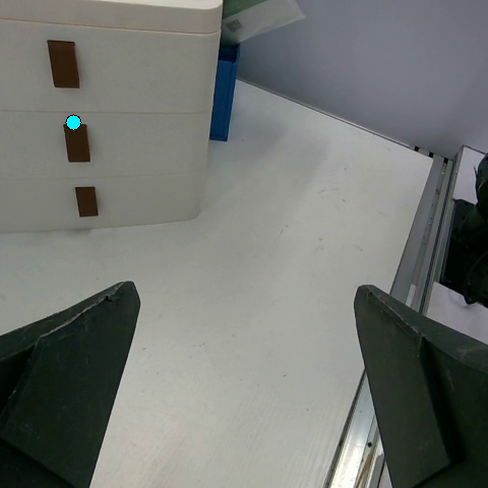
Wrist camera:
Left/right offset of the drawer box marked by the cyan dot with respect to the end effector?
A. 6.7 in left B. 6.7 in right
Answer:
A. 6.7 in left
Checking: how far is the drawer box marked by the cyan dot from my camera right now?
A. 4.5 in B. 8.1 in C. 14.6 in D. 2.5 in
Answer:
C. 14.6 in
